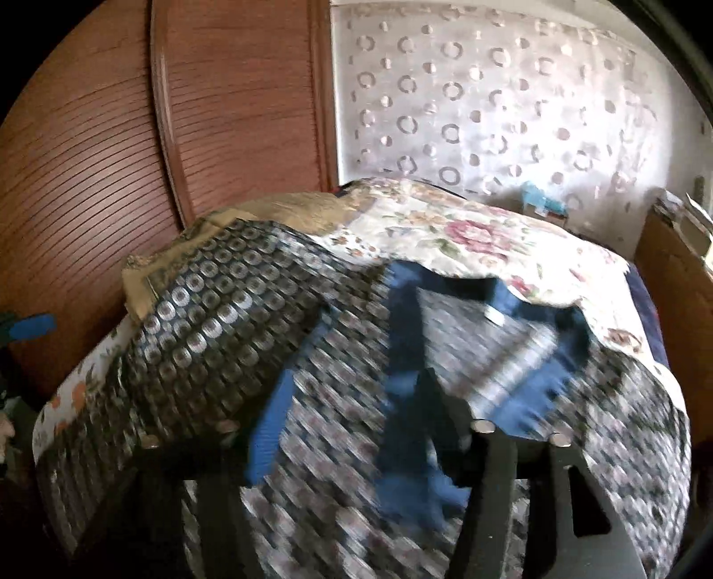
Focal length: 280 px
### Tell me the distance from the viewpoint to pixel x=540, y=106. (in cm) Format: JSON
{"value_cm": 105.4}

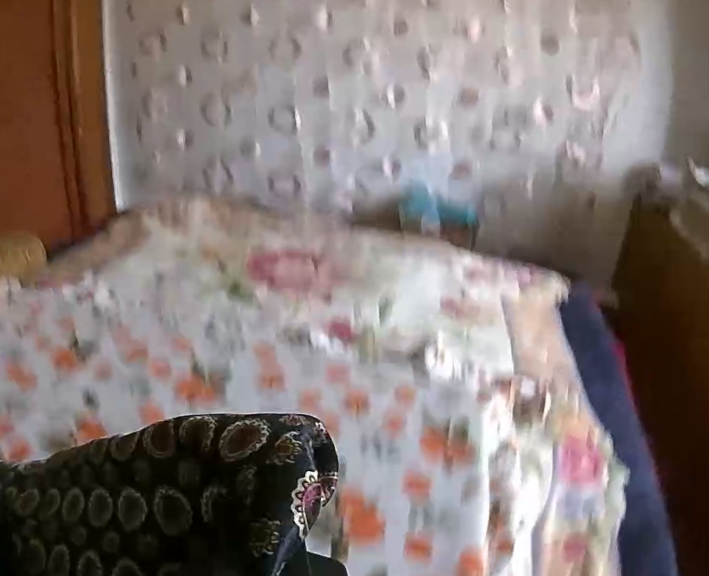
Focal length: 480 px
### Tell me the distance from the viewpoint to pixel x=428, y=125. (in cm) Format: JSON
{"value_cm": 193.0}

